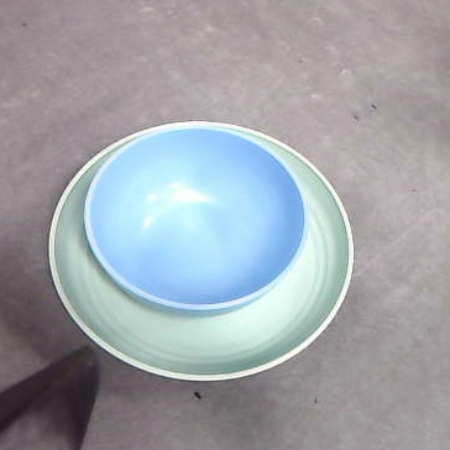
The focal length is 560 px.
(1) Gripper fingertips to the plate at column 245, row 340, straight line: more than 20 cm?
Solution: yes
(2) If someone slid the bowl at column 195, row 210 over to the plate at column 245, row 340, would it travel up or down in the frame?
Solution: down
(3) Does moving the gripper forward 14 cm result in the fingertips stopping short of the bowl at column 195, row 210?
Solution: yes
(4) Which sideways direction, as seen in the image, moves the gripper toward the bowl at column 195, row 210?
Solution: left
